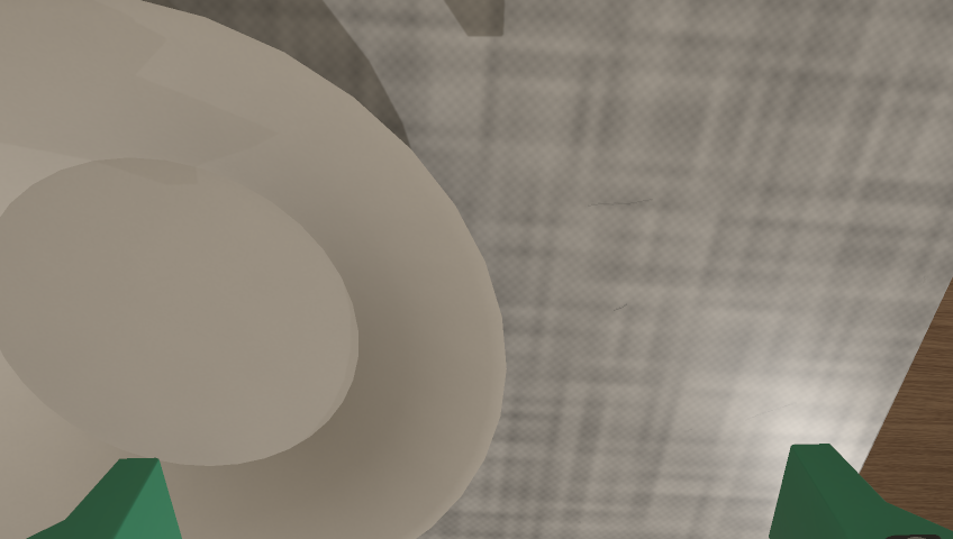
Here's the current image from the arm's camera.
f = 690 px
How far would the fingers have to move in a straight line to touch the plate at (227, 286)? A rough figure will do. Reply in plain English.
=> 3 inches in a straight line.
How far would the fingers have to move in a straight line to touch the surface at (206, 134)? A rough figure will do. Reply in plain English.
=> 3 inches in a straight line.
How far would the fingers have to move in a straight line to touch the surface at (635, 442)? A rough figure will do. Reply in plain English.
=> 3 inches in a straight line.
How far would the fingers have to move in a straight line to touch the surface at (42, 96)? A rough figure will do. Reply in plain English.
=> 4 inches in a straight line.
